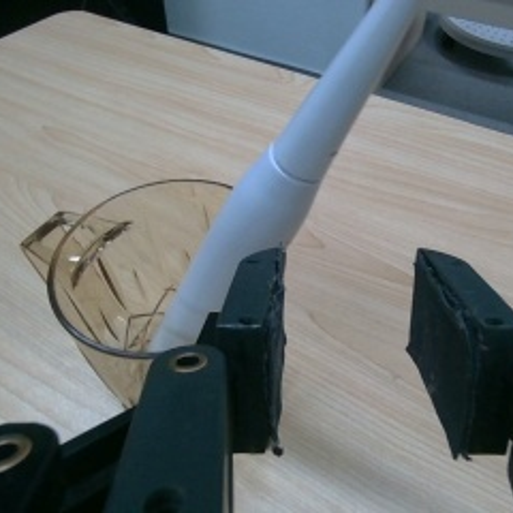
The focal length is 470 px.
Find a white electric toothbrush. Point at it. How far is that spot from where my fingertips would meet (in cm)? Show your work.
Where the fingertips would meet: pixel (345, 283), depth ≈ 11.2 cm
White electric toothbrush: pixel (261, 216), depth ≈ 13.2 cm
Ahead = object depth - fingertip depth = 13.2 - 11.2 = 2.0 cm
Right of the fingertips ≈ -2.2 cm
Down from the fingertips ≈ -1.8 cm
Straight-line distance = sqrt(ahead^2 + right^2 + down^2) = sqrt(2.0^2 + (-2.2)^2 + (-1.8)^2) = 3.5 cm
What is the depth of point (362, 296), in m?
0.272
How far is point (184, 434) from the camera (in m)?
0.055
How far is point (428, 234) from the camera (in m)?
0.307
